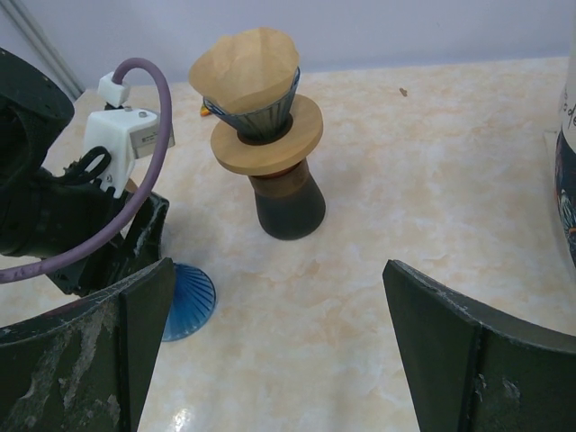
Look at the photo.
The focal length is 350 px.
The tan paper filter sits 310 mm from the camera.
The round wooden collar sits 346 mm from the camera.
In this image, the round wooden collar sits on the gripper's left.
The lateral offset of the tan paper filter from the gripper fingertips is 32 mm left.
